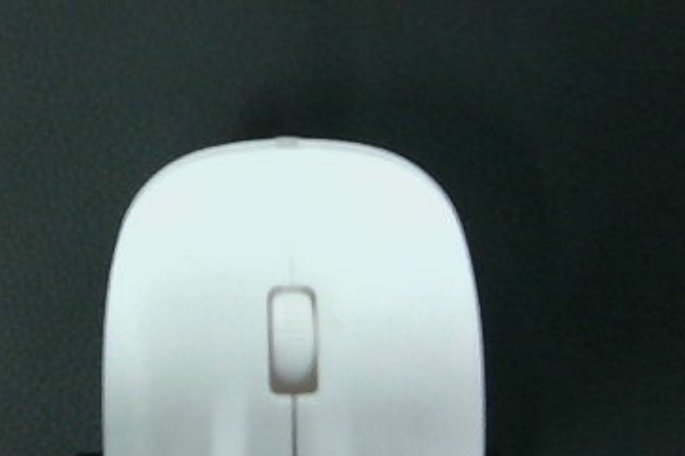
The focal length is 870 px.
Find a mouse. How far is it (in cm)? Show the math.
Pixel: (293, 340)
Edge pixels: (104, 384), (481, 384)
Span in pixels = 481 − 104 = 377 px
Actual span ≈ 5.6 cm
Distance = focal length × actual span / span in pixels = 870 × 5.6 / 377 = 12.9 cm
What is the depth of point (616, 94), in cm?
16.3
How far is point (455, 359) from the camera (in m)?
0.129
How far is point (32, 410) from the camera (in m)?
0.172
